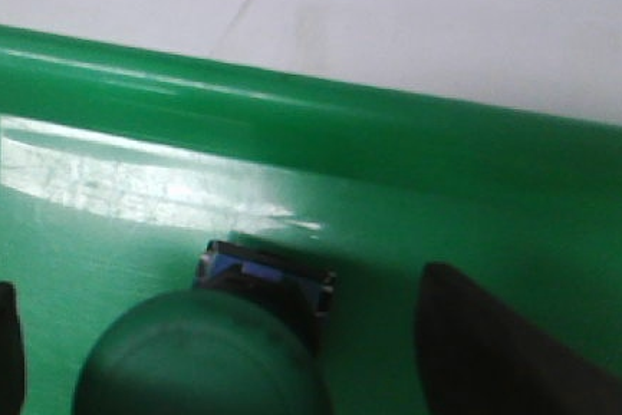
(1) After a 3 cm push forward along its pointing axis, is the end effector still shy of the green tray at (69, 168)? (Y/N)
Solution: Y
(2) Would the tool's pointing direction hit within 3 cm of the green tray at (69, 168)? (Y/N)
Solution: N
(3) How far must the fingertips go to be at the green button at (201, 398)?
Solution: approximately 18 mm
